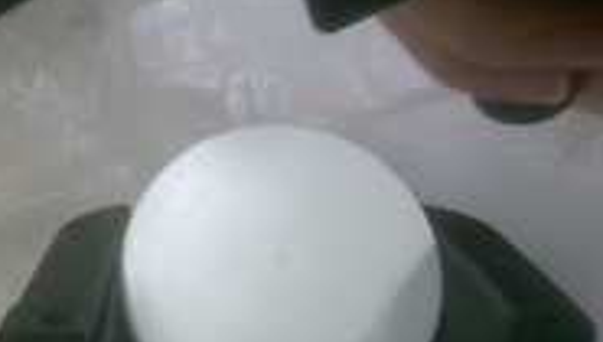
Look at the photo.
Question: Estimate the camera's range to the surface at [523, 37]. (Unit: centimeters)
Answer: 13 cm from the camera.

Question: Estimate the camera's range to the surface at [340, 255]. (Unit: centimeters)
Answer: 8 cm from the camera.

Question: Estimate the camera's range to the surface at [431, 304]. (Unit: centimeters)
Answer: 8 cm from the camera.

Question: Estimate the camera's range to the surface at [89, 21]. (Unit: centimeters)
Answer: 29 cm from the camera.

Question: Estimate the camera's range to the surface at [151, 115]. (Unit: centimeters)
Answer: 28 cm from the camera.

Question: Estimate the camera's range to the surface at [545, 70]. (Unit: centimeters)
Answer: 14 cm from the camera.

